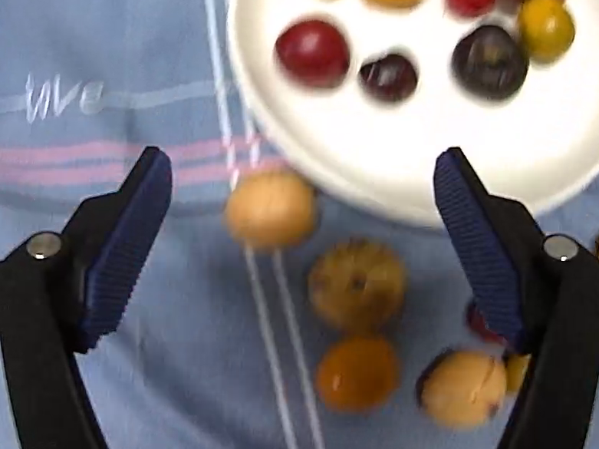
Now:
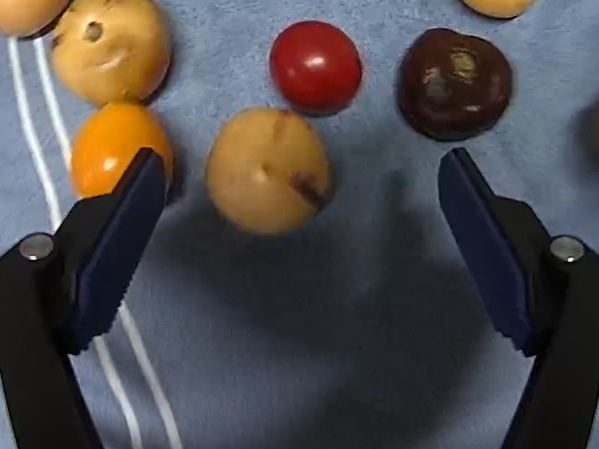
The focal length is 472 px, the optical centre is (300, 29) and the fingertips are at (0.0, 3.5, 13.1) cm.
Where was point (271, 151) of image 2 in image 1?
[480, 387]
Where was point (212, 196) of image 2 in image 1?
[427, 407]
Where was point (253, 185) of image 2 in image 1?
[462, 406]
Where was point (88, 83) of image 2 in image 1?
[345, 319]
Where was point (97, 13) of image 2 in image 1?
[361, 269]
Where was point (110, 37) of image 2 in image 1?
[370, 291]
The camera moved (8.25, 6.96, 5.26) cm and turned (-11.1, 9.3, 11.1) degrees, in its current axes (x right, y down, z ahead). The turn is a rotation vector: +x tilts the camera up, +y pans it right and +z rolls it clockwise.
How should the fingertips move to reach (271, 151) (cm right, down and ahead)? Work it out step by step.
In image 1: (480, 387)
Lens distortion: too large to triangulate
Depth ~ 13.6 cm
Right of the camera = (x - centre x) * depth / focal length = (271 - 300) * 13.6 / 472 = -0.8 cm
Down from the camera = (y - centre y) * depth / focal length = (151 - 29) * 13.6 / 472 = 3.5 cm
From the fingertips = (right, down, depth) - fingertips = (-0.8, 3.5, 13.6) - (0.0, 3.5, 13.1) = (-0.8, 0.0, 0.5) cm
If I closed now, would that point be between the fingertips? maybe
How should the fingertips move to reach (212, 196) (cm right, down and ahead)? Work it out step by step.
In image 1: (427, 407)
Lens distortion: too large to triangulate
Depth ~ 14.1 cm
Right of the camera ~ -2.8 cm
Down from the camera ~ 5.3 cm
From the fingertips = (right, down, depth) - fingertips = (-2.8, 5.3, 14.1) - (0.0, 3.5, 13.1) = (-2.8, 1.8, 1.0) cm
If I closed now, would that point be between the fingertips? no
